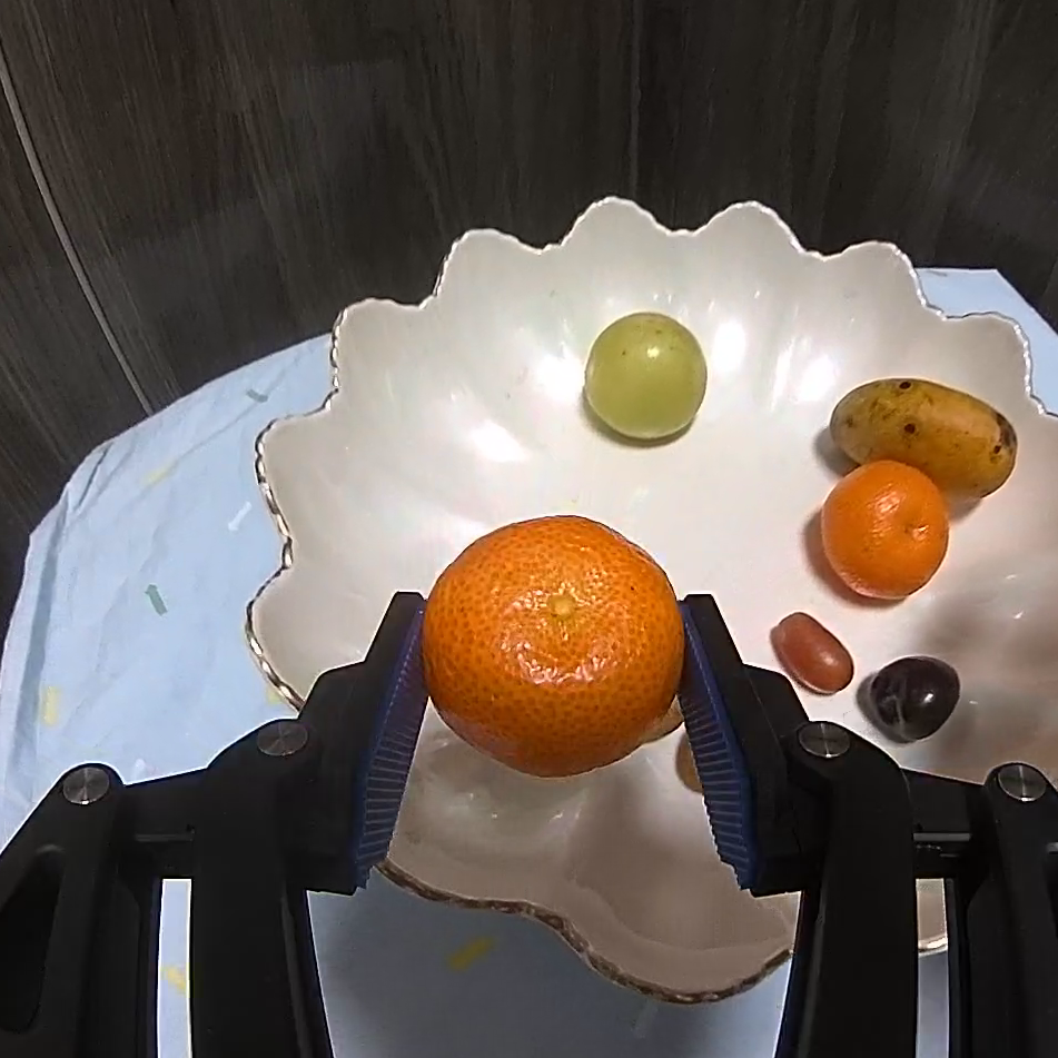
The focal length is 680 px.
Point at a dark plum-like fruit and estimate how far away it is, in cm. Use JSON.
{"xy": [911, 696], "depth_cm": 17.2}
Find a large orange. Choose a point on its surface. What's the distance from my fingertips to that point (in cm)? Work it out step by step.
Where the fingertips would meet: pixel (550, 615), depth: about 13.1 cm
Large orange: pixel (555, 644), depth: about 9.5 cm
Ahead = object depth - fingertip depth = 9.5 - 13.1 = -3.6 cm
Right of the fingertips: about 0.1 cm
Down from the fingertips: about -0.5 cm
Total distance = sqrt(ahead^2 + right^2 + down^2) = sqrt((-3.6)^2 + 0.1^2 + (-0.5)^2) = 3.6 cm
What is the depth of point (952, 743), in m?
0.170
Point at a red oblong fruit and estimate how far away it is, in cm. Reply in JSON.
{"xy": [811, 652], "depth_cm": 19.4}
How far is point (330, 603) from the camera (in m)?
0.180
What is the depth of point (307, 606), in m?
0.170
